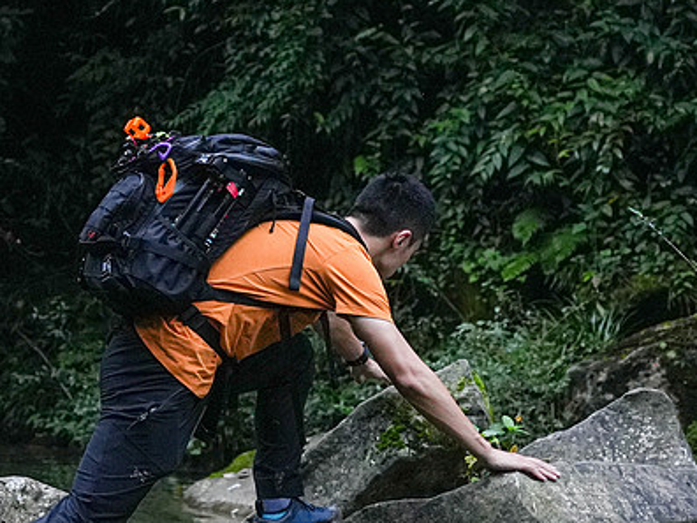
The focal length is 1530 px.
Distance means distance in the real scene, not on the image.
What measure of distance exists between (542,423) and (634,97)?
2.91m

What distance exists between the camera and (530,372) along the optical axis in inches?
383

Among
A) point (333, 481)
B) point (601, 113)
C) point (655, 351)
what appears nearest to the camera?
point (333, 481)

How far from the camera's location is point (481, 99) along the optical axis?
1173 cm

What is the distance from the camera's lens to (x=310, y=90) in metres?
12.9

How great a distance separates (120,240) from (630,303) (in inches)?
241

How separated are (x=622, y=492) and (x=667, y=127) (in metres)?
6.48

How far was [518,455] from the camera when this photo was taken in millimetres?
4877

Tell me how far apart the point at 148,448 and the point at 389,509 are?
89cm

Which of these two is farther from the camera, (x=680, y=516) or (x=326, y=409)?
(x=326, y=409)

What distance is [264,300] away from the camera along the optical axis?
469cm

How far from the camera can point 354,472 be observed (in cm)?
581

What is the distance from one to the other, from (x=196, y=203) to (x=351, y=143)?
8618 millimetres

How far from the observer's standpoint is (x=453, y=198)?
38.9 feet

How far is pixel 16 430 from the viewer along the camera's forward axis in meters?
14.1

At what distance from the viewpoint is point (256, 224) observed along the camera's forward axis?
15.4 ft

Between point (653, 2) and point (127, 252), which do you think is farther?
point (653, 2)

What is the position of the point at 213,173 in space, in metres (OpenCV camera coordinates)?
(-0.41, -0.27, 4.64)

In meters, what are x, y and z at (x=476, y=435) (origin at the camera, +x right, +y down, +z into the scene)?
(0.38, 0.52, 4.64)

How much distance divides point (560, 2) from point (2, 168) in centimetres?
615

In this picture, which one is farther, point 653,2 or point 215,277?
point 653,2

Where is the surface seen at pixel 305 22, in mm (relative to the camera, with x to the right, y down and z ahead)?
(-366, -2030, 12869)

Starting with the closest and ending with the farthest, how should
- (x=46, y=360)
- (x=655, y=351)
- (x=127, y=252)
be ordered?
(x=127, y=252), (x=655, y=351), (x=46, y=360)
